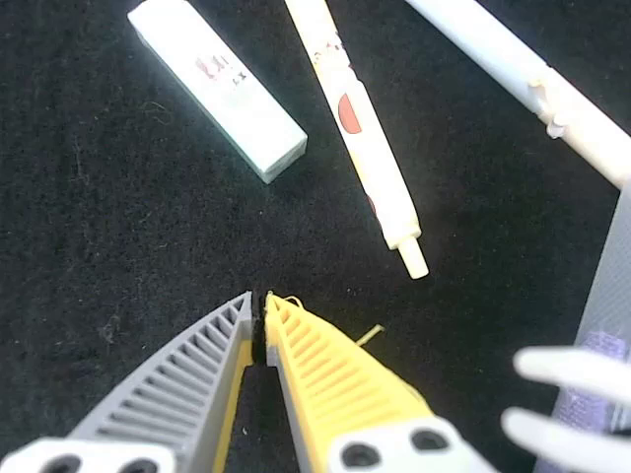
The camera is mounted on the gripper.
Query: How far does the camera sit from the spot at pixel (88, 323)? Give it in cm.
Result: 16.1cm
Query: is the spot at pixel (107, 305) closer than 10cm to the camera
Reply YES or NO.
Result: NO
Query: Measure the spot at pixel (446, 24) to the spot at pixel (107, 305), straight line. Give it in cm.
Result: 16.1cm
